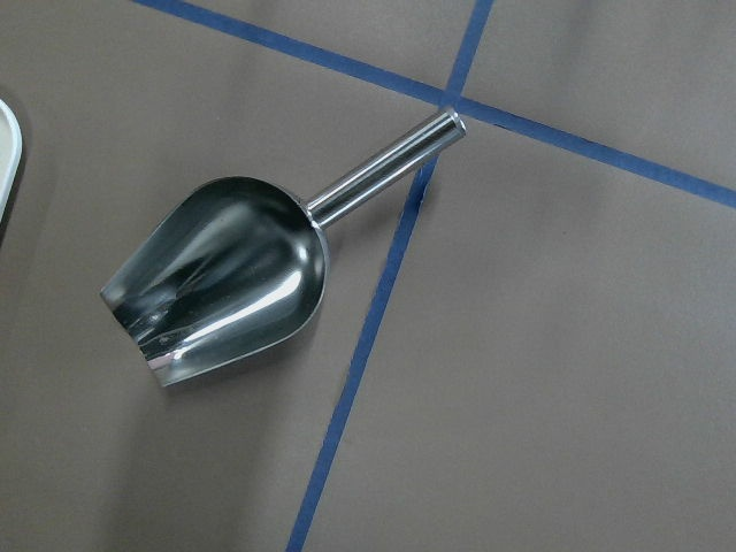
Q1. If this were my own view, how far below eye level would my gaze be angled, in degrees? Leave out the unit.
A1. 86

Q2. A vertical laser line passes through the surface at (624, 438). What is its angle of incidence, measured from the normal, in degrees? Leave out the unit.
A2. 0

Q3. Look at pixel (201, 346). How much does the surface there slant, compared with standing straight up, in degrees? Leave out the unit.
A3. 82

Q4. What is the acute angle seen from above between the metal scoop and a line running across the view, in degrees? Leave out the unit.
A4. 36

